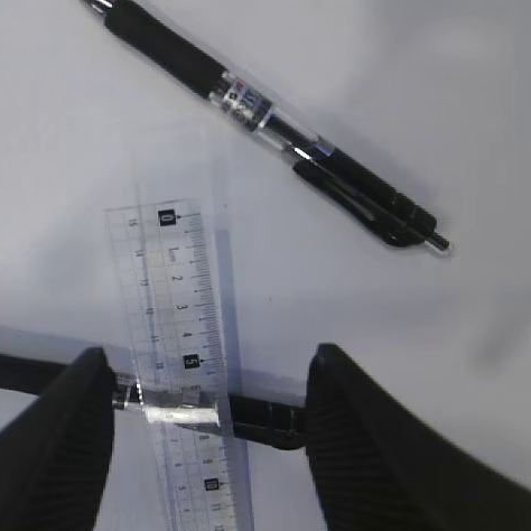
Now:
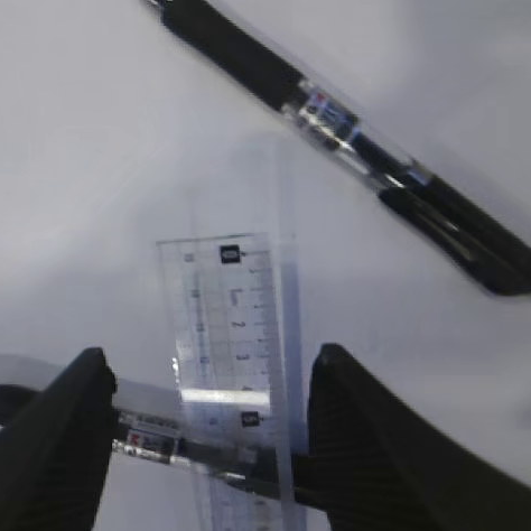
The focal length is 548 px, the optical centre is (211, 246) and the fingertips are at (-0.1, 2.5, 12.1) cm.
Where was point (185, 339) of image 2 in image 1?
[132, 294]
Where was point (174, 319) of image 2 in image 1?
[120, 277]
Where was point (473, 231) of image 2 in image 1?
[370, 193]
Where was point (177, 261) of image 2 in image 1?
[122, 226]
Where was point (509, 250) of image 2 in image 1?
[399, 208]
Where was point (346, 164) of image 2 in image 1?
[264, 141]
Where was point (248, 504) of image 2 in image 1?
[194, 440]
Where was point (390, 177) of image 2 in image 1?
[300, 151]
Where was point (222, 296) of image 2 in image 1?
[162, 255]
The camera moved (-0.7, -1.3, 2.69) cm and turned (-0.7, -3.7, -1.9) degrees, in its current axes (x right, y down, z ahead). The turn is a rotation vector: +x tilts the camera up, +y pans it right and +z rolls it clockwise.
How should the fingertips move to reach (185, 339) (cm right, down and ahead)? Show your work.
Match in image 1: (132, 294)
Lens distortion: small
Without the rotation = (132, 294) rotated by (0.7, 3.7, 1.9) degrees = (166, 285)
Disparity in y = 285 - 339 = -54 px
Pixels from centre = 285 - 246 = 39 px
Depth = (focal length * move down - pixels from centre * move ahead) / disparity = (548 * (-1.3) - 39 * 2.69) / (-54) = (-712.4 - 104.91) / (-54) = -817.31 / (-54) = 15.1 cm
Right of the camera = (x - centre x) * depth / focal length = (185 - 211) * 15.1 / 548 = -0.7 cm
Down from the camera = (y - centre y) * depth / focal length = (339 - 246) * 15.1 / 548 = 2.6 cm
Offset = (right, down, depth) - fingertips = (-0.7, 2.6, 15.1) - (-0.1, 2.5, 12.1) = (-0.6, 0.1, 3.0) cm
If I closed now, would that point be between the fingertips? no
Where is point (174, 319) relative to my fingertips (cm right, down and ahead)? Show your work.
Match in image 1: (120, 277)
Lens distortion: small
Without the rotation = (120, 277) rotated by (0.7, 3.7, 1.9) degrees = (155, 268)
Disparity in y = 268 - 319 = -51 px
Pixels from centre = 268 - 246 = 22 px
Depth = (focal length * move down - pixels from centre * move ahead) / disparity = (548 * (-1.3) - 22 * 2.69) / (-51) = (-712.4 - 59.18) / (-51) = -771.58 / (-51) = 15.1 cm
Right of the camera = (x - centre x) * depth / focal length = (174 - 211) * 15.1 / 548 = -1.0 cm
Down from the camera = (y - centre y) * depth / focal length = (319 - 246) * 15.1 / 548 = 2.0 cm
Offset = (right, down, depth) - fingertips = (-1.0, 2.0, 15.1) - (-0.1, 2.5, 12.1) = (-0.9, -0.5, 3.0) cm
If I closed now, would that point be between the fingertips? no
